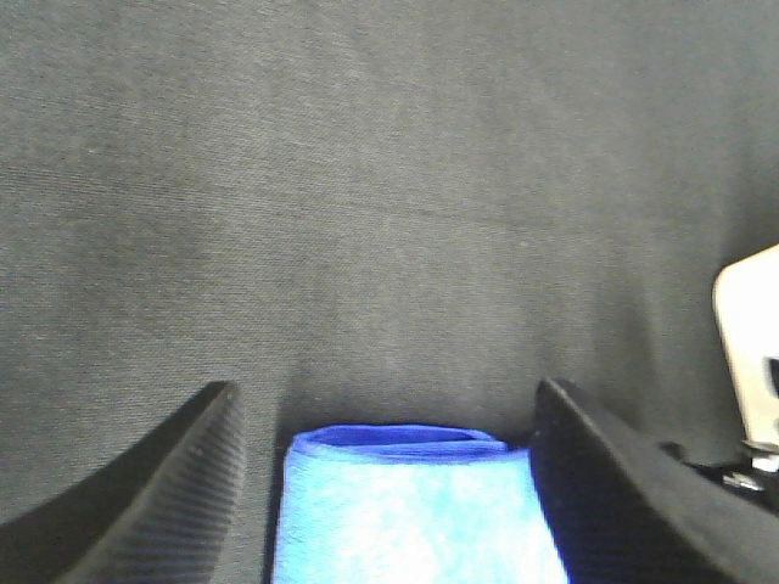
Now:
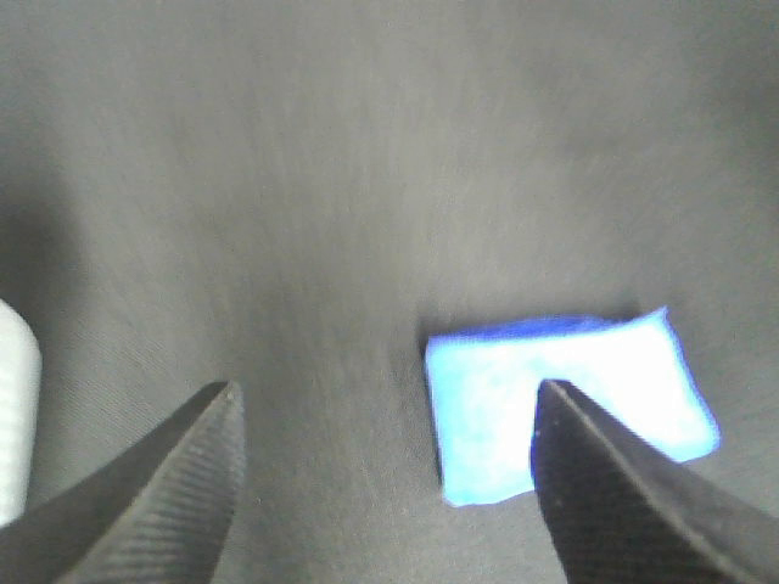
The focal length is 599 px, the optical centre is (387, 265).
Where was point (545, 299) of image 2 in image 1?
[439, 399]
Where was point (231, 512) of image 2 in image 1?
on the gripper
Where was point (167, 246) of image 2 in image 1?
out of view
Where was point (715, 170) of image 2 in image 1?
[633, 282]
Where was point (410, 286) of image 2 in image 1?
[276, 351]
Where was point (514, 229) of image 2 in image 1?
[422, 301]
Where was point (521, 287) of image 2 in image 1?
[415, 378]
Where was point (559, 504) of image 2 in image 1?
on the gripper
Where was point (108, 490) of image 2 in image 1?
on the gripper
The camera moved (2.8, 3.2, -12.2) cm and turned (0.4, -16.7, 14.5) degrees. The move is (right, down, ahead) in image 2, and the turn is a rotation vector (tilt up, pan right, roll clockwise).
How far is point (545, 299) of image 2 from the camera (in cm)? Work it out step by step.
Same point in image 1: (439, 399)
Lens distortion: small
With the camera's turn undone = (439, 399) rotated by (-0.4, 16.7, -14.5) degrees = (660, 372)
Disparity in x = 660 - 545 = 115 px
Pixels from centre = 660 - 387 = 273 px
Depth = (focal length * move right - pixels from centre * move ahead) / disparity = (599 * 2.8 - 273 * (-12.2)) / 115 = (1677.2 - (-3330.6)) / 115 = 5007.8 / 115 = 43.5 cm
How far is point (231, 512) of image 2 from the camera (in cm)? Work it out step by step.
Same point in image 1: it moves with the camera, so can't triangulate
Depth by eye ≈ 11.3 cm
